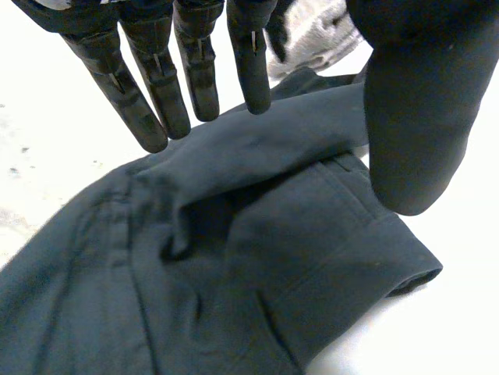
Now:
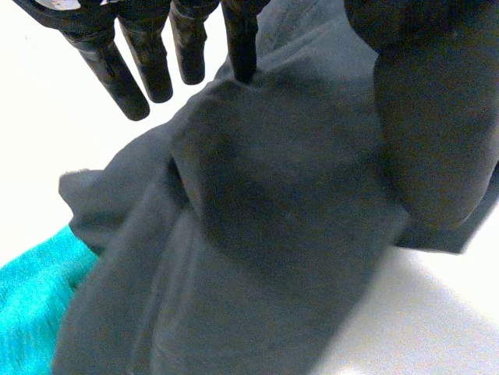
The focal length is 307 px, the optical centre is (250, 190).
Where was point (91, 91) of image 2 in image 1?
[8, 227]
